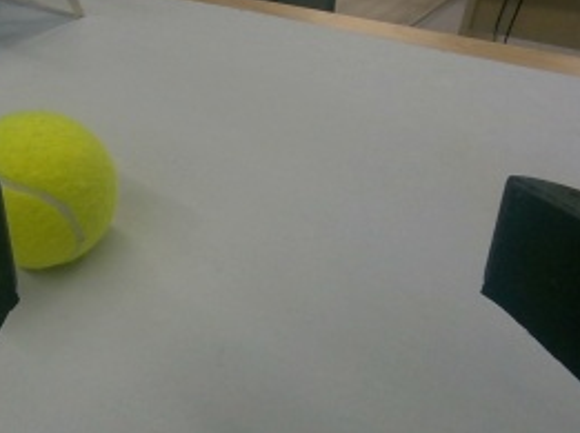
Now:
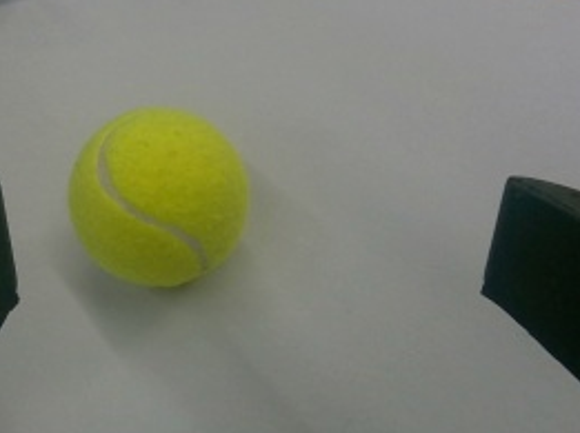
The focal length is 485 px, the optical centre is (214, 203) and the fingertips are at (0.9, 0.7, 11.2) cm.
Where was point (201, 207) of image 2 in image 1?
[66, 174]
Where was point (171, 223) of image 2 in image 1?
[40, 189]
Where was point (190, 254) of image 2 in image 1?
[61, 218]
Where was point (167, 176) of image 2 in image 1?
[34, 150]
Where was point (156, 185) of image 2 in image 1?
[24, 158]
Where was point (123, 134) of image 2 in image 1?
out of view
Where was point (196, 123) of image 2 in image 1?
[61, 118]
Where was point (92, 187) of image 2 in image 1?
out of view
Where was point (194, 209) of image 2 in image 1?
[60, 176]
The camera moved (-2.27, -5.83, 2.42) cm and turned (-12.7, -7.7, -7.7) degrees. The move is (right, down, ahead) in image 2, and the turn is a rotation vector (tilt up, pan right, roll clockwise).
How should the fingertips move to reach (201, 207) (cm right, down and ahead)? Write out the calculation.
Same point in image 1: (66, 174)
Lens distortion: small
Corrected for the turn = (66, 174) rotated by (12.7, 7.7, 7.7) degrees = (143, 50)
Parallax in y = 50 - 207 = -157 px
Pixels from centre = 50 - 203 = -153 px
Depth = (focal length · move down - pixels from centre · move ahead) / parallax = (485 · (-5.83) - (-153) · 2.42) / (-157) = (-2827.55 - (-370.26)) / (-157) = -2457.29 / (-157) = 15.7 cm
Right of the camera = (x - centre x) · depth / focal length = (201 - 214) · 15.7 / 485 = -0.4 cm
Down from the camera = (y - centre y) · depth / focal length = (207 - 203) · 15.7 / 485 = 0.1 cm
From the fingertips = (right, down, depth) - fingertips = (-0.4, 0.1, 15.7) - (0.9, 0.7, 11.2) = (-1.3, -0.6, 4.5) cm
If I closed now, would that point be between the fingertips? no
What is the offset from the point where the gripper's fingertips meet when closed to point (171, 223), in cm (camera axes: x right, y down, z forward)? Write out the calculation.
Same point in image 1: (40, 189)
Lens distortion: small
Corrected for the turn = (40, 189) rotated by (12.7, 7.7, 7.7) degrees = (116, 63)
Parallax in y = 63 - 223 = -160 px
Pixels from centre = 63 - 203 = -140 px
Depth = (focal length · move down - pixels from centre · move ahead) / parallax = (485 · (-5.83) - (-140) · 2.42) / (-160) = (-2827.55 - (-338.8)) / (-160) = -2488.75 / (-160) = 15.6 cm
Right of the camera = (x - centre x) · depth / focal length = (171 - 214) · 15.6 / 485 = -1.4 cm
Down from the camera = (y - centre y) · depth / focal length = (223 - 203) · 15.6 / 485 = 0.6 cm
From the fingertips = (right, down, depth) - fingertips = (-1.4, 0.6, 15.6) - (0.9, 0.7, 11.2) = (-2.3, -0.1, 4.4) cm
If I closed now, would that point be between the fingertips? no
